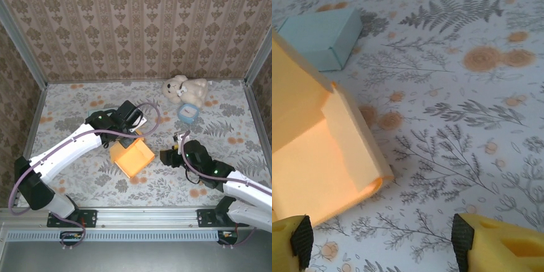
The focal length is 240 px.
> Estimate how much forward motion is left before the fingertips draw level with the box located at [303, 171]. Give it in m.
About 0.160 m.
